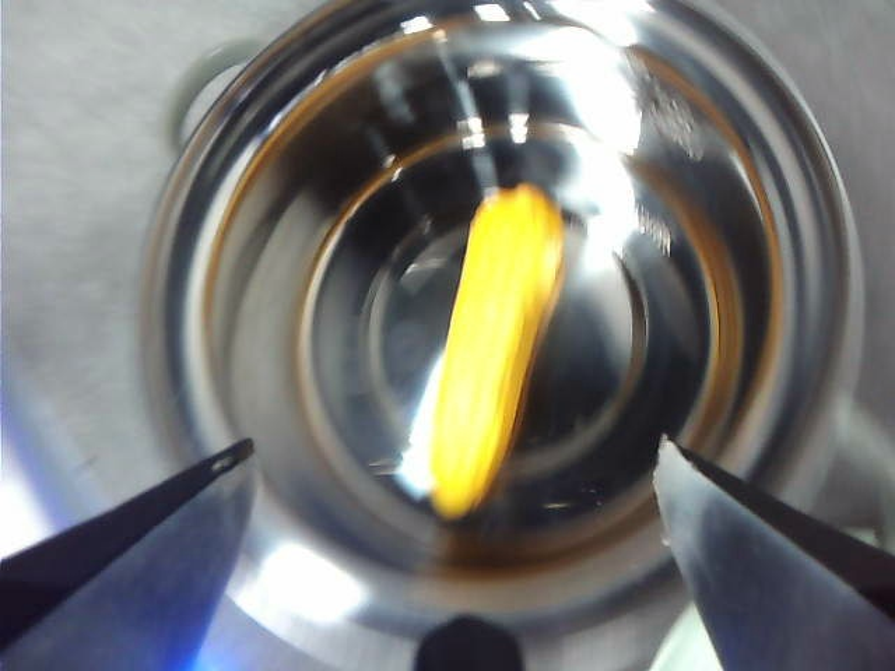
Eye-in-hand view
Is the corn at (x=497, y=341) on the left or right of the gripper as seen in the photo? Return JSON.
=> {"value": "right"}
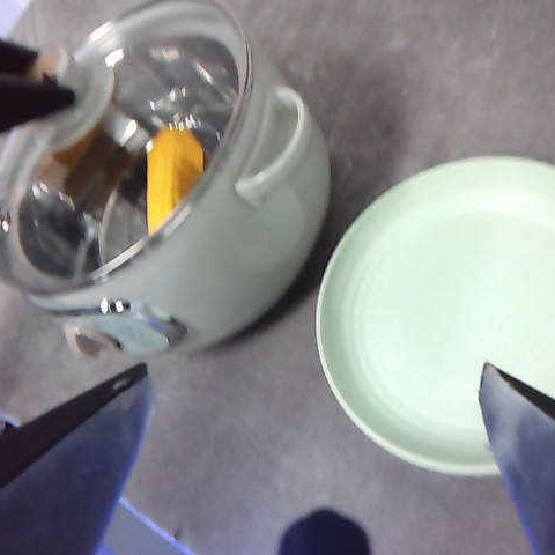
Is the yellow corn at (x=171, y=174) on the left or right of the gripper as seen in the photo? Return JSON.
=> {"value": "left"}
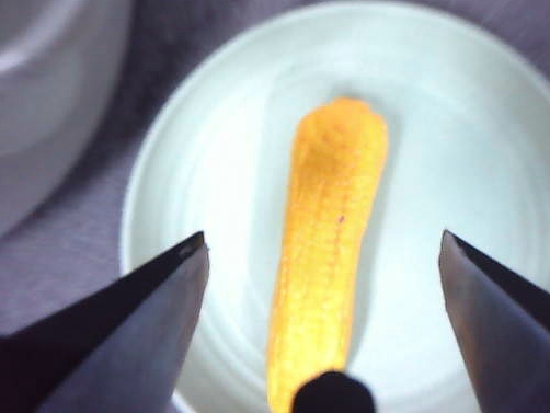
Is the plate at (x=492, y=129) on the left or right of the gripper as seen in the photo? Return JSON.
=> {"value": "right"}
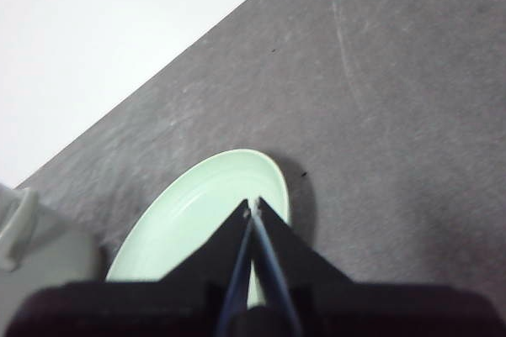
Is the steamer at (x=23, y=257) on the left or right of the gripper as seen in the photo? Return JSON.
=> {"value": "left"}
